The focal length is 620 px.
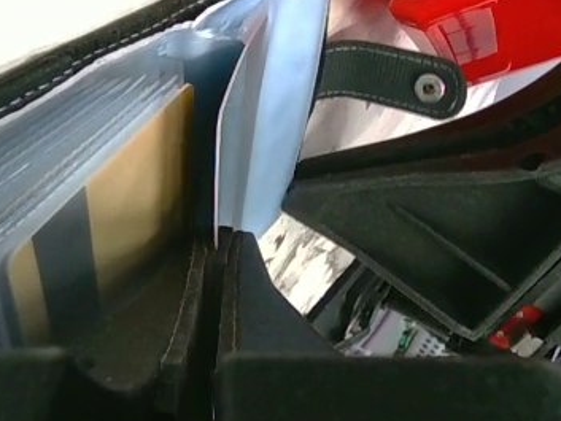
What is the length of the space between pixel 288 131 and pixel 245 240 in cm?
6.9

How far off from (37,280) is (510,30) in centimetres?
23.7

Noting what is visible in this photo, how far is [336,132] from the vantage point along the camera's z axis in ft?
0.874

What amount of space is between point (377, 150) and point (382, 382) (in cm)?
19.9

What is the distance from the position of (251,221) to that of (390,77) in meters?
0.066

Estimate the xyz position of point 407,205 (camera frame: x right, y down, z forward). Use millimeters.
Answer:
(42, -2, 211)

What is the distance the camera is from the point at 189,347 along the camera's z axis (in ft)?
0.267

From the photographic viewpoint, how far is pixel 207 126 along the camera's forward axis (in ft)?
0.448

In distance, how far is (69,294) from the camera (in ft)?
0.341

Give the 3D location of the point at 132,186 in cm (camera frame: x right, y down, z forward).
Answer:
(-2.7, -0.4, 11.2)

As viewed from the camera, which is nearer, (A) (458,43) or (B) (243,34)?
(B) (243,34)

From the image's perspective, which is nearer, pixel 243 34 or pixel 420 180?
pixel 243 34

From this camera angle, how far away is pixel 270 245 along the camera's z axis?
0.259 meters

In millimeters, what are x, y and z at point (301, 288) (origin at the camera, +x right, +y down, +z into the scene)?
(11, 41, 334)

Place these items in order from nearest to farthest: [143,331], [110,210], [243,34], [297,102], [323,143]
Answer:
[143,331] → [110,210] → [243,34] → [297,102] → [323,143]

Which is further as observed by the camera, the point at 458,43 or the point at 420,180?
the point at 458,43

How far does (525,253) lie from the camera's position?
0.670ft

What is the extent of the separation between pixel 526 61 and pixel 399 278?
4.55 inches

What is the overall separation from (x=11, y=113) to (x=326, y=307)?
0.343 meters

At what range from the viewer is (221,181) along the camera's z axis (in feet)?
0.514

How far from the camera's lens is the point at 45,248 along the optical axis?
93 mm

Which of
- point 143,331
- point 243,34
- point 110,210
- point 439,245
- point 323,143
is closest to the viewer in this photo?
point 143,331

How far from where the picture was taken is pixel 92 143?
0.326 feet
